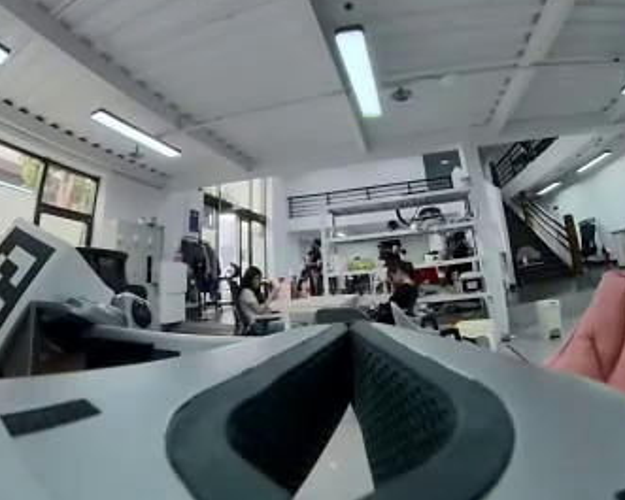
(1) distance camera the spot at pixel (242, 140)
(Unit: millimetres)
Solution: around 3647 mm
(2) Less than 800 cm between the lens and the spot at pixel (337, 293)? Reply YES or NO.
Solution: YES
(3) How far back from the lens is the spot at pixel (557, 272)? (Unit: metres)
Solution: around 4.324 m
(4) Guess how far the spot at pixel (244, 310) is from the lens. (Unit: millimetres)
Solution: around 2903 mm
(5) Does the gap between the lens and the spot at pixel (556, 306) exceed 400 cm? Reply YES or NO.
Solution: NO
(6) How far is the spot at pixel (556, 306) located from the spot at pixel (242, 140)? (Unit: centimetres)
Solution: around 427.6 cm
